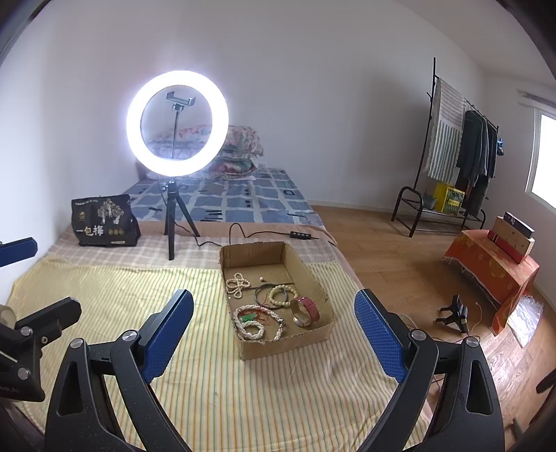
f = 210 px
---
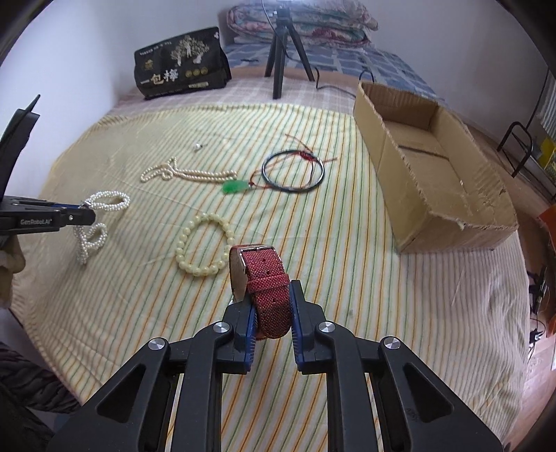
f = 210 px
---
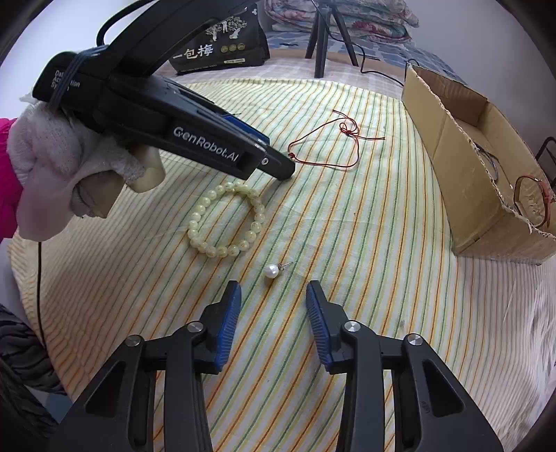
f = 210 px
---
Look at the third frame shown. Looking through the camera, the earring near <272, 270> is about 13 cm away.
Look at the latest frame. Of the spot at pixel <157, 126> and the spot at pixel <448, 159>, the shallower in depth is the spot at pixel <157, 126>.
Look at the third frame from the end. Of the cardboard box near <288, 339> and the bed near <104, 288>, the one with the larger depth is the bed.
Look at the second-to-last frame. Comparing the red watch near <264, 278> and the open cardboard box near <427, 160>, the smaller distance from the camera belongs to the red watch.
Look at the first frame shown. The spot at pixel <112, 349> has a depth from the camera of 5 cm.
